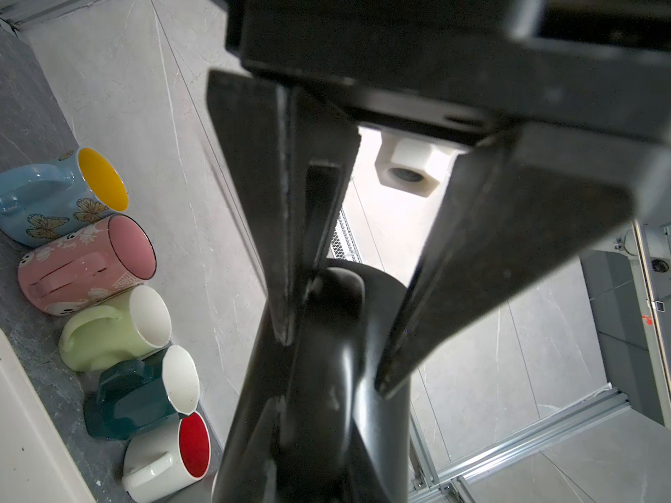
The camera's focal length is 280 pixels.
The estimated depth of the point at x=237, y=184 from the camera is 0.066 metres.
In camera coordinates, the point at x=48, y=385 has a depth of 0.286 metres.
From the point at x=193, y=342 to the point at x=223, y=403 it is 0.152 metres.
